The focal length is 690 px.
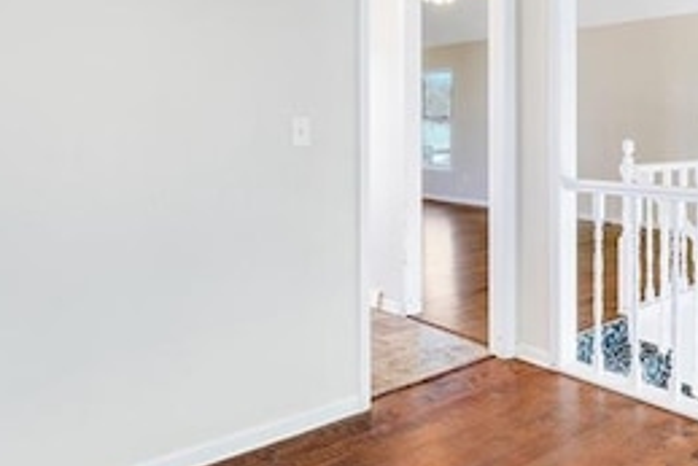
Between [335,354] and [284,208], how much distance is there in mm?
644

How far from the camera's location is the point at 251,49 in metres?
2.58

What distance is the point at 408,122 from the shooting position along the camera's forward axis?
423 cm

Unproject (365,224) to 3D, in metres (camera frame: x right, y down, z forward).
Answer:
(0.09, -0.05, 2.94)

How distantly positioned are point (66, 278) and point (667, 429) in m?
2.17

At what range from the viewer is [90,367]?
2491 mm

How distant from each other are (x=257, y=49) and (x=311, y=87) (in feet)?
0.84

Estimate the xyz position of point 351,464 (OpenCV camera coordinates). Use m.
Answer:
(0.05, 0.78, 2.63)

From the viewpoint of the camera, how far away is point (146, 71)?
2.40 meters

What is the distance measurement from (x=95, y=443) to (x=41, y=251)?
642 mm

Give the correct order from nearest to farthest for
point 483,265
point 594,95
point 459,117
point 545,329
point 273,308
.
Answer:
point 273,308, point 545,329, point 483,265, point 594,95, point 459,117

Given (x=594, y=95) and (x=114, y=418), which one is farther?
(x=594, y=95)

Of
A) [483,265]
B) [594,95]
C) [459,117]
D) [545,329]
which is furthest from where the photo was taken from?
[459,117]

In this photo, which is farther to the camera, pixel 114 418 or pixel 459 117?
pixel 459 117

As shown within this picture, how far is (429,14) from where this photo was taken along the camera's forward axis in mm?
8780

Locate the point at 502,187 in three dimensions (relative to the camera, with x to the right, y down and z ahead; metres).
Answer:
(0.78, -0.23, 3.38)

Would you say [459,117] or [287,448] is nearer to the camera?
[287,448]

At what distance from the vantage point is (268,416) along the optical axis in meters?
2.86

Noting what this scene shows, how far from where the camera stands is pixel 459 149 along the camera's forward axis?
990cm

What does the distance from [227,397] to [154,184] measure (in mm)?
821

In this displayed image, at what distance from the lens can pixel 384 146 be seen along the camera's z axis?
4.48 meters

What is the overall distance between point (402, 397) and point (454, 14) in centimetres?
663

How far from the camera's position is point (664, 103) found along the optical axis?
263 inches
